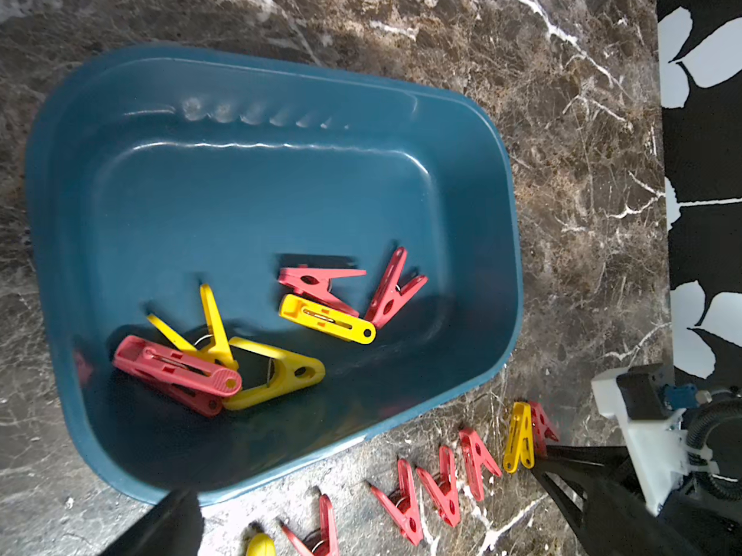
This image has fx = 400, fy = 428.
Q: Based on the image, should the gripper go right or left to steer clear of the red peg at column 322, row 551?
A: Right.
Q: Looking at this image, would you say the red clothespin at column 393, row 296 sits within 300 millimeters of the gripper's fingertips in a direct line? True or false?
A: True.
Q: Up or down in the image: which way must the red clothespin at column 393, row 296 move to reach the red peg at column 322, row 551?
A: Down.
